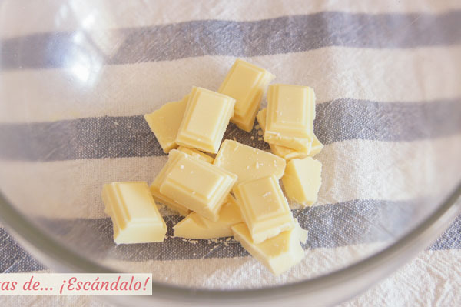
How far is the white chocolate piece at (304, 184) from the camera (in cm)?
33.6
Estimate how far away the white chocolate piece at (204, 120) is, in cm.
29.0
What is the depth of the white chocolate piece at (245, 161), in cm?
33.7
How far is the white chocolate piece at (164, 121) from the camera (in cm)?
35.3
